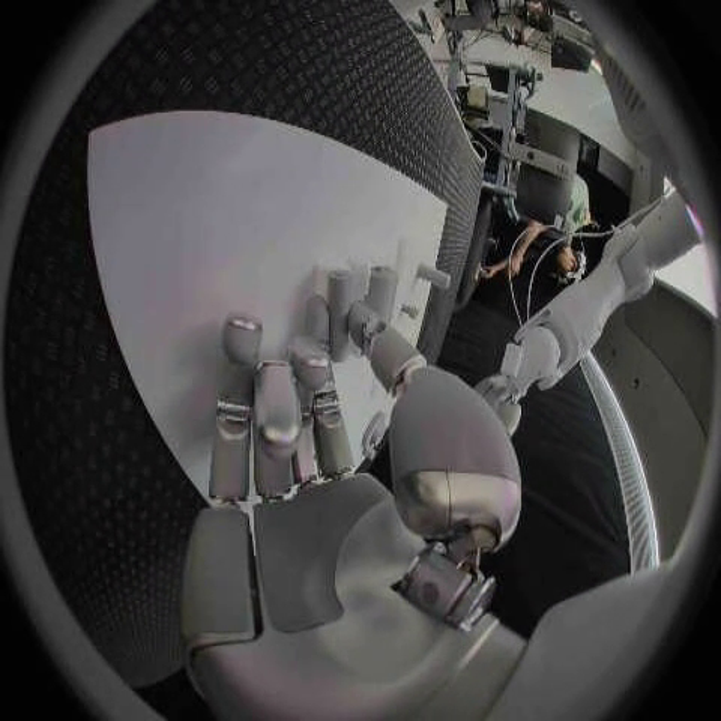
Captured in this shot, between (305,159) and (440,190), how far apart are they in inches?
9.78

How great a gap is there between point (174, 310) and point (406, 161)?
211mm

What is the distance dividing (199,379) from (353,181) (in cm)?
13.9

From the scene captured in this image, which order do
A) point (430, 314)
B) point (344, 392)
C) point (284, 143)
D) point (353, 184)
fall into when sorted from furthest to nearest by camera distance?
1. point (430, 314)
2. point (344, 392)
3. point (353, 184)
4. point (284, 143)

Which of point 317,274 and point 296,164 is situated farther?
point 317,274

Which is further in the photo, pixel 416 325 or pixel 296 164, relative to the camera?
pixel 416 325

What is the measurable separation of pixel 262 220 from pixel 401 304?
19.5 centimetres

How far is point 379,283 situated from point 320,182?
0.069m

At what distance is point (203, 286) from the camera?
0.075 m

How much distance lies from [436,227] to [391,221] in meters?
0.143

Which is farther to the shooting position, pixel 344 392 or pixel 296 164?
pixel 344 392

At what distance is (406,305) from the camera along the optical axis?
0.812 feet

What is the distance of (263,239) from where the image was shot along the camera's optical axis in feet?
0.297

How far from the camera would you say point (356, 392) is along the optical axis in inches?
9.47

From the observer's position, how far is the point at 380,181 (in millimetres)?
140

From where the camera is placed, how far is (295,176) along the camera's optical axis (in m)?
0.088

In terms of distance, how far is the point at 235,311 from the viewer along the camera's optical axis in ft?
0.306

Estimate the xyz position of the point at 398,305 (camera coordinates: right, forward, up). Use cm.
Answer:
(5.4, 24.2, 5.3)

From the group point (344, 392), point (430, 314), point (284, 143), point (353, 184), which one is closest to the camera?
point (284, 143)

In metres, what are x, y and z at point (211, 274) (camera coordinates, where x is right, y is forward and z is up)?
(-0.066, 0.076, 0.032)

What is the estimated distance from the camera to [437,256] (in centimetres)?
32.4

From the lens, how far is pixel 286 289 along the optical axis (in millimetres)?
114

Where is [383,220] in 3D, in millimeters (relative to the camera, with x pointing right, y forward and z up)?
(26, 163, 100)
